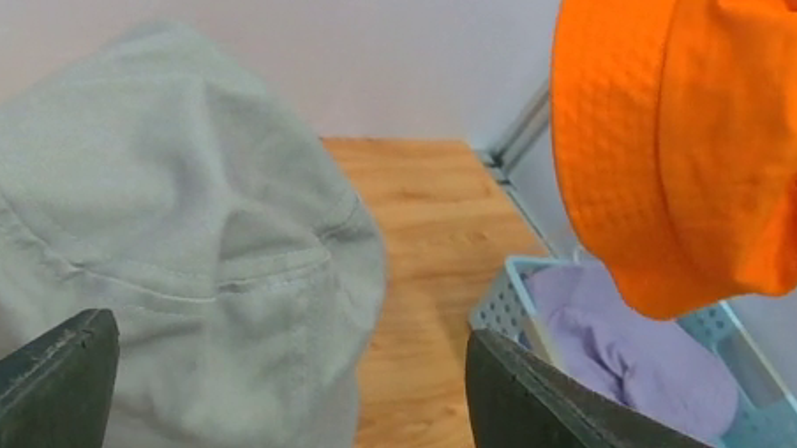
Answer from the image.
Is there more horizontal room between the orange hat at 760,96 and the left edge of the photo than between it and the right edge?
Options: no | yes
yes
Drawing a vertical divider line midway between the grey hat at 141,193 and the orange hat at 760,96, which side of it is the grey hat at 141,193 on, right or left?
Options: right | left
left
